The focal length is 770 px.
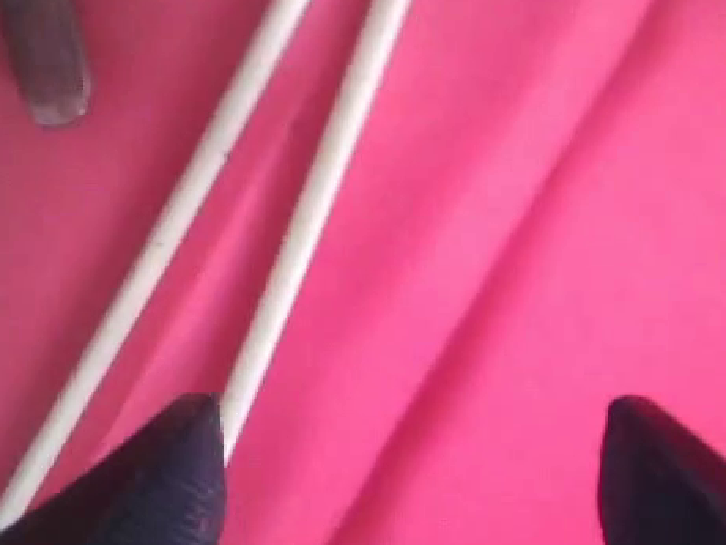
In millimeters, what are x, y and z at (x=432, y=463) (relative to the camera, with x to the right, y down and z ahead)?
(16, 45, 184)

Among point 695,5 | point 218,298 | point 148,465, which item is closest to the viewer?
point 148,465

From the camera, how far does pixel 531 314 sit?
0.564 feet

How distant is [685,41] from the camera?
6.05 inches

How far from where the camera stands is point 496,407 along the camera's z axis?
17.9 cm

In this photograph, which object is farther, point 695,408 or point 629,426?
point 695,408

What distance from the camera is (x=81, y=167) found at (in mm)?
170

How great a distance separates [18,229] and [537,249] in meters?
0.113

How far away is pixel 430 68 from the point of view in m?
0.159

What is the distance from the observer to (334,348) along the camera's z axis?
0.581 feet

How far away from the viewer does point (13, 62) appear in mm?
158

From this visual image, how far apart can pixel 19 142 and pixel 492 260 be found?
10.4 cm

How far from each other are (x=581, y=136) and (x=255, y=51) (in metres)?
0.070

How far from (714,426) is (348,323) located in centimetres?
8.7

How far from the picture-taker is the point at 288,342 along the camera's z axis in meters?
0.177

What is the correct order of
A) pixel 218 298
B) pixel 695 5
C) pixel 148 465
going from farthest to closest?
pixel 218 298, pixel 695 5, pixel 148 465

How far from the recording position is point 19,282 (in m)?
0.178

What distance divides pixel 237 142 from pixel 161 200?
21 mm

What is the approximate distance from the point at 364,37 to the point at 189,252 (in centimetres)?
6.0

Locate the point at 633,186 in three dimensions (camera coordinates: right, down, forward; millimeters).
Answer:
(58, -18, 163)

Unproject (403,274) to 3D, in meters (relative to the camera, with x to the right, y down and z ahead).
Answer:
(0.009, 0.001, 0.171)

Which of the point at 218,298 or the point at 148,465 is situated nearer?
the point at 148,465
